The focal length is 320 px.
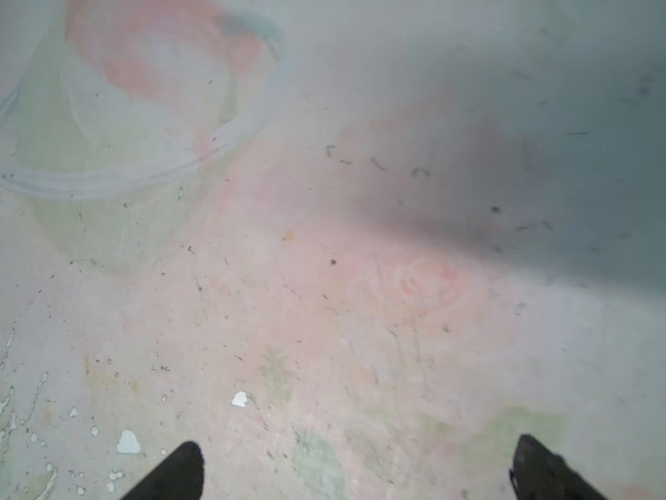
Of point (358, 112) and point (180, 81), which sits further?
point (180, 81)

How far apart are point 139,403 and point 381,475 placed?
174 mm

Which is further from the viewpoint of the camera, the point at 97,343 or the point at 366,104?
the point at 97,343

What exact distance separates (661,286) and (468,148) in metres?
0.110

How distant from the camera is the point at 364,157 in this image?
0.608ft

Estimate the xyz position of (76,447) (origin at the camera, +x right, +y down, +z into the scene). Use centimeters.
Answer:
(-19.4, 14.0, 24.5)

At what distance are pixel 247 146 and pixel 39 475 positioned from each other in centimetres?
29.2

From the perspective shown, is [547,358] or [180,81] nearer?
[547,358]

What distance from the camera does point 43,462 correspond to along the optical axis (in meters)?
0.254

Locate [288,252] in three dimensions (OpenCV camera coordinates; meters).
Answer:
(-0.027, 0.002, 0.198)

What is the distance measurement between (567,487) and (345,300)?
0.130 metres

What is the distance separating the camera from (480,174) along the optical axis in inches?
6.56

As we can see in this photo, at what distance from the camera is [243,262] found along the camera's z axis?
0.677ft

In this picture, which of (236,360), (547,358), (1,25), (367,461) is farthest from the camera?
(1,25)

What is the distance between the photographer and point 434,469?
6.62 inches

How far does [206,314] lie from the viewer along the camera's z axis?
0.700 ft

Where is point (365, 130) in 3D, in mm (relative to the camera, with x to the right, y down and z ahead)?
(19, -64, 186)

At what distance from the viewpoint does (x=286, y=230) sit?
0.651 feet

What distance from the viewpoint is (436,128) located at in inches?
6.85

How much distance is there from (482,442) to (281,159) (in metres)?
0.189

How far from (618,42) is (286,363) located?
233 mm

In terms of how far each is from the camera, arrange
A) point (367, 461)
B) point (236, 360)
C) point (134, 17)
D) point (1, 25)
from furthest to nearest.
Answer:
point (1, 25) > point (134, 17) > point (236, 360) > point (367, 461)

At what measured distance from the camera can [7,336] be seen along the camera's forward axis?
10.49 inches
